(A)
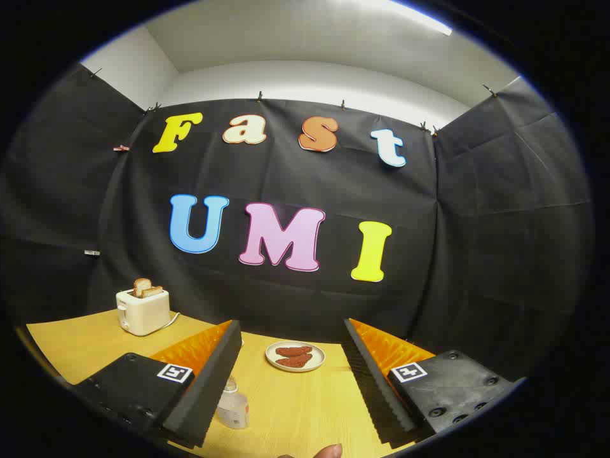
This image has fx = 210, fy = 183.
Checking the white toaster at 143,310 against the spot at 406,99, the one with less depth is the white toaster at 143,310.
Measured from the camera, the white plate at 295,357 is 55.6 cm away.
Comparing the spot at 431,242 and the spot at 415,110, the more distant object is the spot at 415,110.
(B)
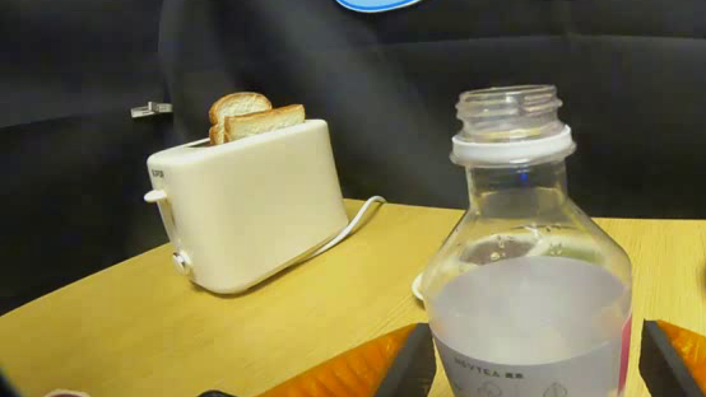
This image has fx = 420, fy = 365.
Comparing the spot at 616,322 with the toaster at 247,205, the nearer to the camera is the spot at 616,322.
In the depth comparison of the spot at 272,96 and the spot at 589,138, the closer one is the spot at 589,138.
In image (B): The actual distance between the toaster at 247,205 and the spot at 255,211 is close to 1.2 cm.
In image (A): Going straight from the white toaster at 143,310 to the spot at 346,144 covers 119.3 cm.
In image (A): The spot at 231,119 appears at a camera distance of 97.4 cm.
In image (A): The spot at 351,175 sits 93.2 cm from the camera.
